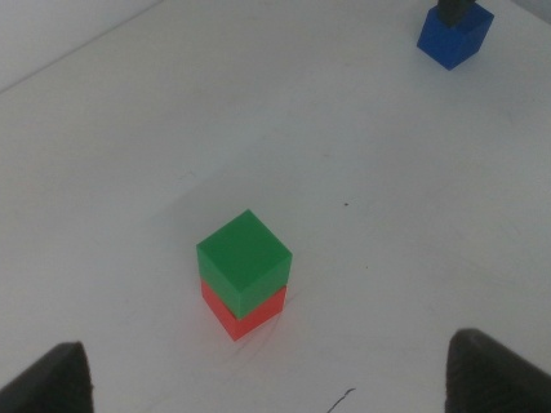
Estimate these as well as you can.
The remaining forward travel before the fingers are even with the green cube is 28.0 cm.
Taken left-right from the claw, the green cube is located 1.0 cm left.
